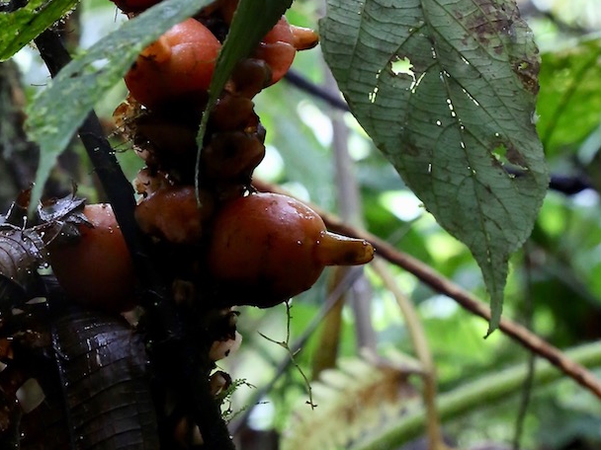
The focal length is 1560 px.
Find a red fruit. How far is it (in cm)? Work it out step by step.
Position in the image: (274, 249)
Edges: (207, 252), (371, 247)
Size in pixels = √((371 − 207)² + (252 − 247)²) = 164 px
Real size ≈ 3.5 cm
Depth = focal length × real size / size in pixels = 1560 × 3.5 / 164 = 33.3 cm
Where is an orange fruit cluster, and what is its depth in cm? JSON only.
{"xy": [174, 75], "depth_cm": 33.4}
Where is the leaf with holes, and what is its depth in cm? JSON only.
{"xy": [426, 35], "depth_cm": 35.7}
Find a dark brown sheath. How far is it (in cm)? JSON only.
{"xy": [24, 442], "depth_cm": 33.9}
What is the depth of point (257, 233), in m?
0.34
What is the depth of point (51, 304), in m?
0.35
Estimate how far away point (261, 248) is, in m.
0.33
